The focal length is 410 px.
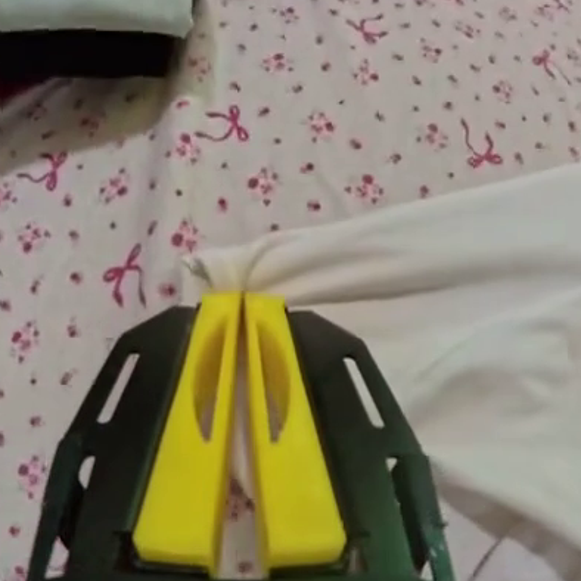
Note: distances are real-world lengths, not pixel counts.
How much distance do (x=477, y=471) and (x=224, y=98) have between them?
0.222m

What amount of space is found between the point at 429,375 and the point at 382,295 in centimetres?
3.9

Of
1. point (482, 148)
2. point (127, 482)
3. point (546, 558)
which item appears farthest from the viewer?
point (482, 148)

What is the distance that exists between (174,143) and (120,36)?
0.064m

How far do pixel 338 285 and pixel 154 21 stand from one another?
0.502ft

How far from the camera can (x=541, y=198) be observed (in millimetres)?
203

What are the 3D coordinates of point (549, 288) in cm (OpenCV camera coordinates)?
(13.1, -0.2, 19.0)

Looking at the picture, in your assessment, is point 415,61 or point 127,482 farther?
point 415,61

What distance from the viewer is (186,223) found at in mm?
185

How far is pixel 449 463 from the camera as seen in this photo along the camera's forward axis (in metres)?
0.158

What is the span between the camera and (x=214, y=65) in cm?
21.8

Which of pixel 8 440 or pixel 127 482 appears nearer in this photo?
pixel 127 482

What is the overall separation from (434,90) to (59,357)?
0.808 ft

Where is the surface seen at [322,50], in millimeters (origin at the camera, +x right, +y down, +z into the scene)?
(22, -143, 226)

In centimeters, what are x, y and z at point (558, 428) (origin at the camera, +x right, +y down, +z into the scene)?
(12.9, 6.4, 17.1)

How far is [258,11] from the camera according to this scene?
236mm

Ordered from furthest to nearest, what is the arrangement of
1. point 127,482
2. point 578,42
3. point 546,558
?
point 578,42 > point 546,558 > point 127,482

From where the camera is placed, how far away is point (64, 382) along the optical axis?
169mm

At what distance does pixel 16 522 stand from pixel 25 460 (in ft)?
0.104

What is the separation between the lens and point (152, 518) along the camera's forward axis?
61 mm

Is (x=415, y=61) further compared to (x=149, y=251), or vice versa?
(x=415, y=61)

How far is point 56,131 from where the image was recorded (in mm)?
206

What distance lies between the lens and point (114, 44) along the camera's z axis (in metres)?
0.177
